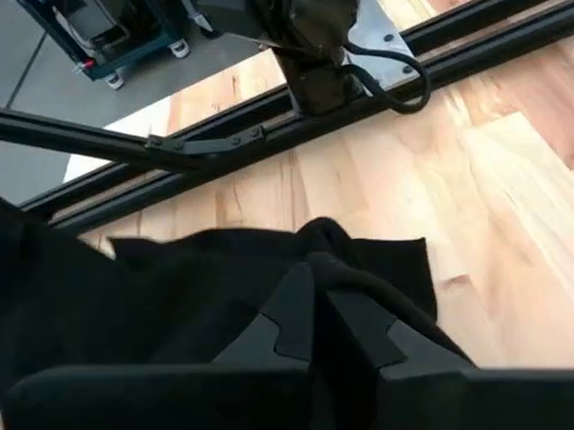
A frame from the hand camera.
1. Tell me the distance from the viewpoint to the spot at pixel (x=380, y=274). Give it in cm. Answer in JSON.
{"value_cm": 26.8}
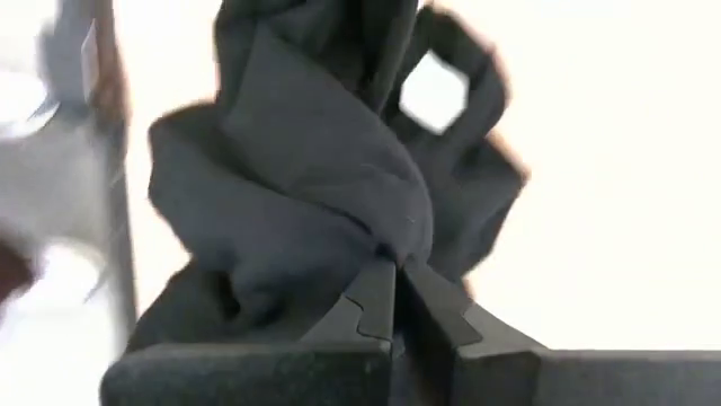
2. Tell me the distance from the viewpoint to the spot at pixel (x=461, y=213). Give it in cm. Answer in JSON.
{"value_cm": 29.2}
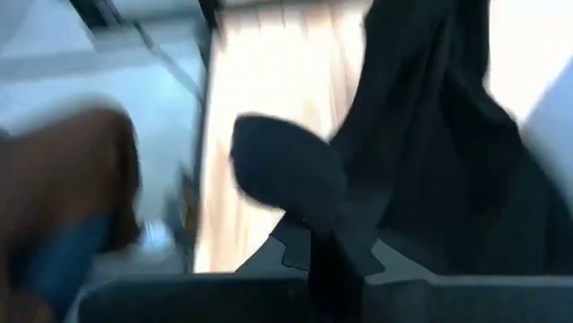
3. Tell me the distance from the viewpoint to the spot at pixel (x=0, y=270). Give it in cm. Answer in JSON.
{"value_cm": 55.5}
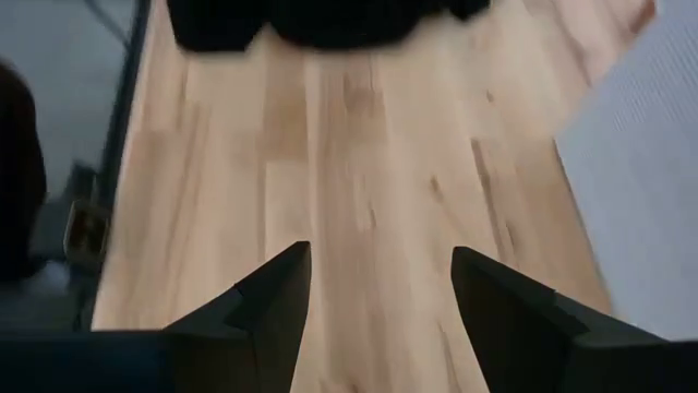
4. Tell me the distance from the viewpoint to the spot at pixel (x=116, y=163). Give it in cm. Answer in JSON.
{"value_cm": 34.7}
